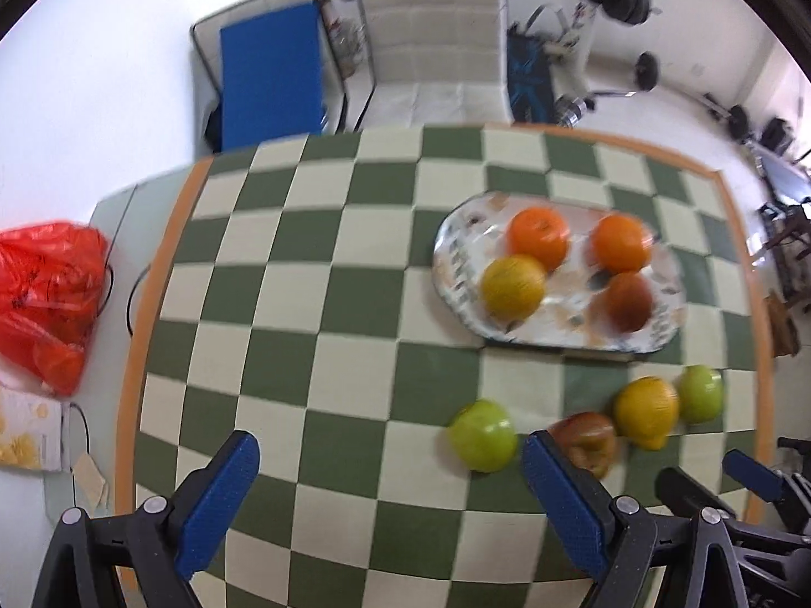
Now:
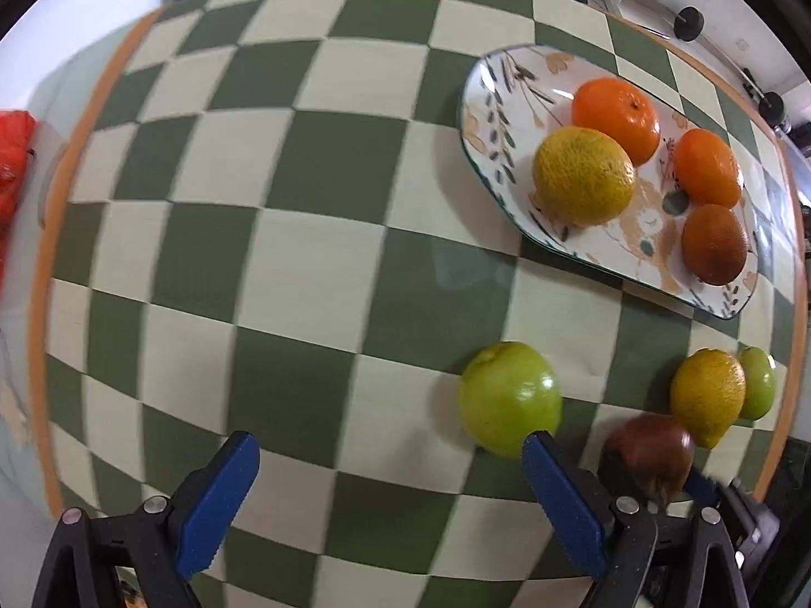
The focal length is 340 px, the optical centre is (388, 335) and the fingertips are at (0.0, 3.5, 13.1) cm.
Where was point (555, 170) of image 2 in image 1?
[490, 291]
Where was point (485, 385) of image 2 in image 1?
[464, 426]
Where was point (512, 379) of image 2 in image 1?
[477, 419]
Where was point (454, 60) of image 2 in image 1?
[431, 215]
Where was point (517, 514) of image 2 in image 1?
[512, 524]
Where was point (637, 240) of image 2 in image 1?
[566, 318]
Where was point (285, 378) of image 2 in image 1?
[341, 441]
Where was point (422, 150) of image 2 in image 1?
[415, 287]
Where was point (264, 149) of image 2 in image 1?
[315, 294]
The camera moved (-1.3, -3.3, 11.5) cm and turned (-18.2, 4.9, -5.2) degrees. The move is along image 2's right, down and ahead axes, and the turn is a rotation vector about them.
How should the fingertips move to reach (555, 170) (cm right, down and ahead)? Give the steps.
Match in image 1: (490, 291)
Lens distortion: too large to triangulate
Depth by eye: about 13.7 cm
Right of the camera: about 8.1 cm
Down from the camera: about -8.1 cm
Offset = (right, down, depth) - fingertips = (8.1, -8.1, 13.7) - (0.0, 3.5, 13.1) = (8.1, -11.6, 0.6) cm
Would the fingertips close on that exact spot? no
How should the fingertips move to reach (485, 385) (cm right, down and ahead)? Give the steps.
Match in image 1: (464, 426)
Lens distortion: small
With the camera's turn undone = (464, 426) rotated by (18.2, -4.9, 5.2) degrees = (428, 320)
Shift in y = 320 - 385 = -65 px
Pixels from centre = 320 - 335 = -15 px
Depth = (focal length * move down - pixels from centre * move ahead) / shift = (340 * (-3.3) - (-15) * 11.5) / (-65) = (-1122 - (-172.5)) / (-65) = -949.5 / (-65) = 14.6 cm
Right of the camera = (x - centre x) * depth / focal length = (485 - 388) * 14.6 / 340 = 4.2 cm
Down from the camera = (y - centre y) * depth / focal length = (385 - 335) * 14.6 / 340 = 2.1 cm
Offset = (right, down, depth) - fingertips = (4.2, 2.1, 14.6) - (0.0, 3.5, 13.1) = (4.2, -1.4, 1.5) cm
Would the fingertips close on that exact spot? no
